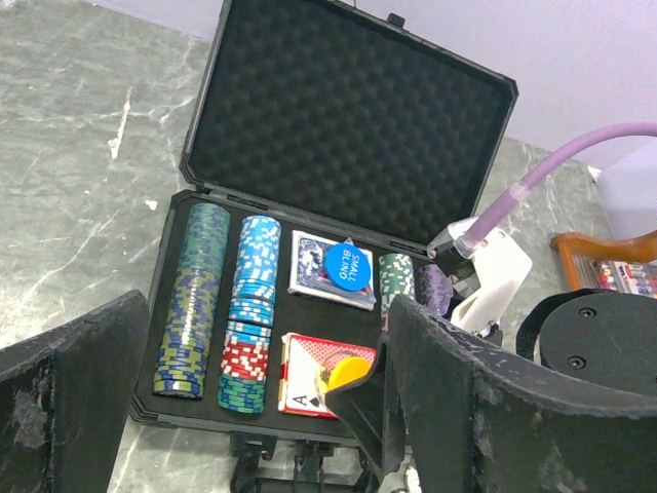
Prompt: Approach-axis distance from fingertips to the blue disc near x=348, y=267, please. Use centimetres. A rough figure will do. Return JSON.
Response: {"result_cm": 18}

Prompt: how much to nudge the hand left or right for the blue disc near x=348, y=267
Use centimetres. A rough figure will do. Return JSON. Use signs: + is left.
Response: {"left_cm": -7}

